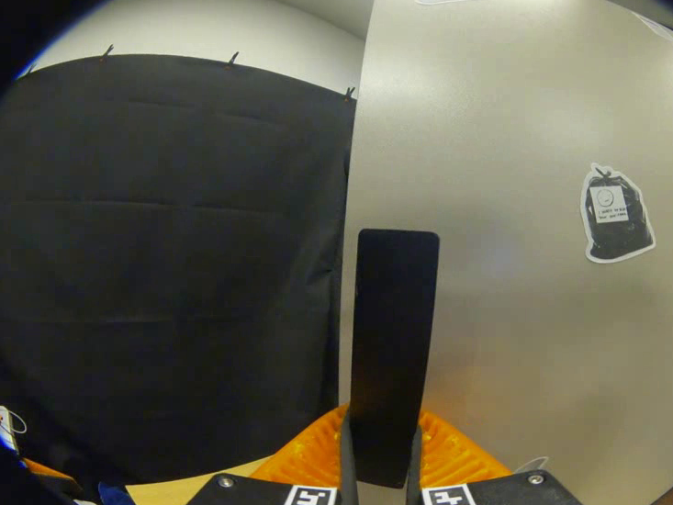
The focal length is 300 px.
Checking the cabinet door handle at 391,345 against the point at 388,85, the farther from the camera turns out to be the point at 388,85.
The point at 362,324 sits 11.5cm from the camera.
The point at 443,104 and the cabinet door handle at 391,345 are 15.4cm apart.
The image puts the point at 428,454 at a depth of 8.2cm.
The z-distance from the camera to the point at 443,104 is 14.6cm.
